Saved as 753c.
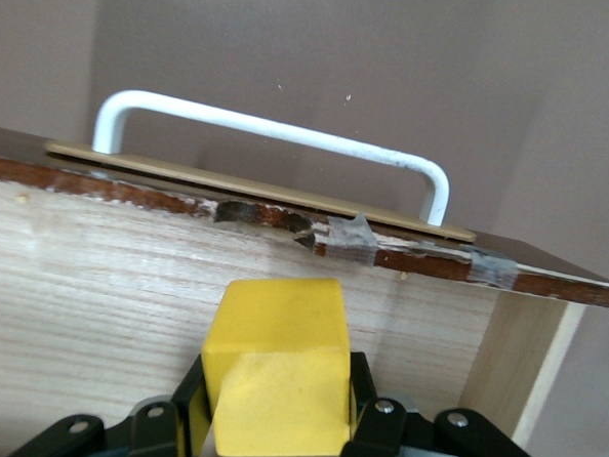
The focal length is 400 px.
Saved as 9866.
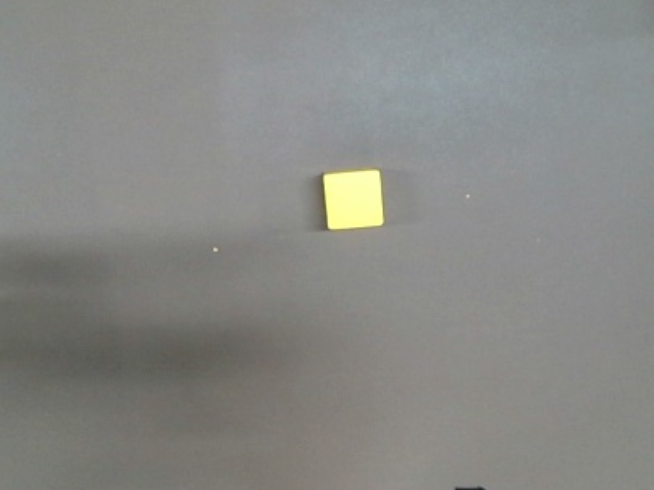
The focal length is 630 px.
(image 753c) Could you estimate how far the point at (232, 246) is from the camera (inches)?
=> 8.5
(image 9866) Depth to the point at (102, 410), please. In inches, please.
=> 24.8
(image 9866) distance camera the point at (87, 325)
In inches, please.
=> 24.2
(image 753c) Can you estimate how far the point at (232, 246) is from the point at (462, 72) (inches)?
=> 9.1
